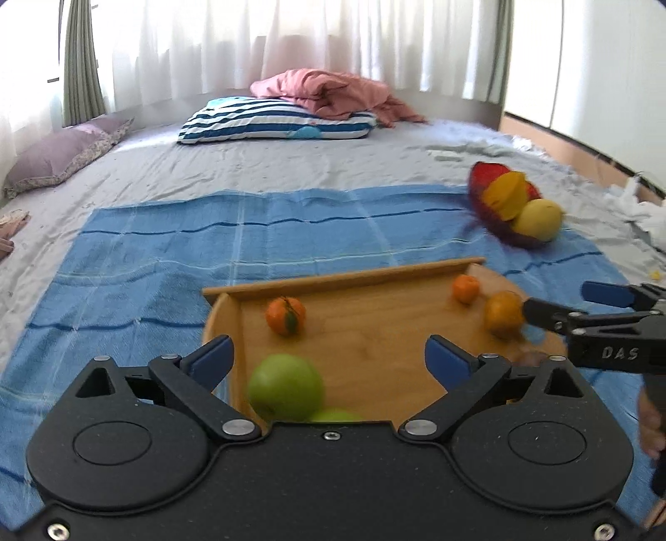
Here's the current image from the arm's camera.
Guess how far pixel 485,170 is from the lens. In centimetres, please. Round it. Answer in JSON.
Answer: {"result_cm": 56}
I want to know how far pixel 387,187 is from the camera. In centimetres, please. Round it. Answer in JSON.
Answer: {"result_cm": 62}
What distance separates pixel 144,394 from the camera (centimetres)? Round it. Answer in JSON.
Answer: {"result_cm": 8}
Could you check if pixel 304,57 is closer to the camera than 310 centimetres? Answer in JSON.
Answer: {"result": true}
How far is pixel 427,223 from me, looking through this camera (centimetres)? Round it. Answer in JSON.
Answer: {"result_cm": 53}
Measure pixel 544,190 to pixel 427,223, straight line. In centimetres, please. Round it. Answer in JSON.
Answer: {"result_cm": 53}
